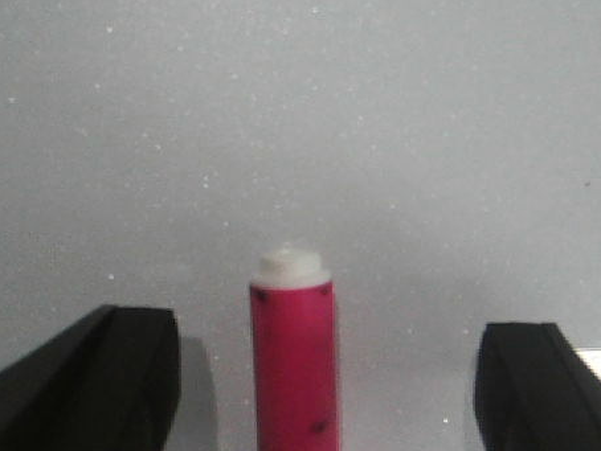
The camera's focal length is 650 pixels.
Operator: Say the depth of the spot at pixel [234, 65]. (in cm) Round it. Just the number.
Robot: 13
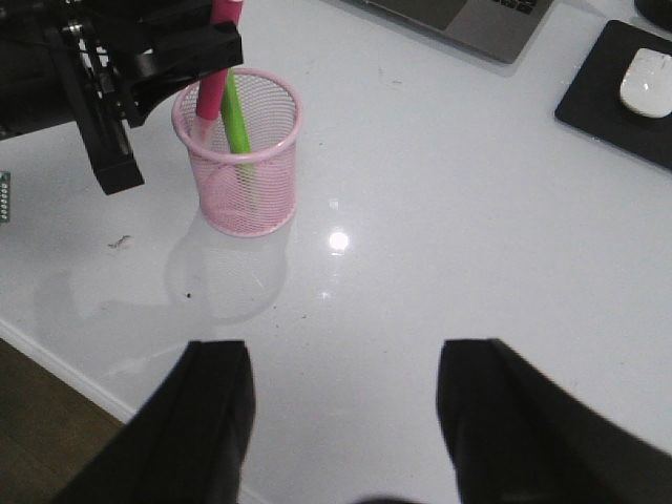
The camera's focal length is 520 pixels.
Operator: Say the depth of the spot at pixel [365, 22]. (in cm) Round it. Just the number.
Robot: 58
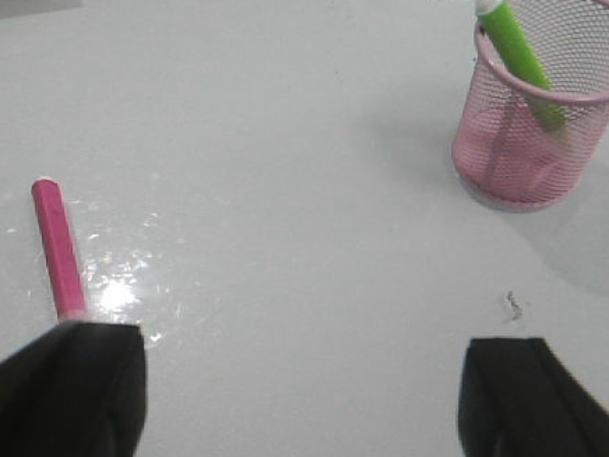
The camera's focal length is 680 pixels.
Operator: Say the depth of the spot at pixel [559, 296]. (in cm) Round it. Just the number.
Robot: 39
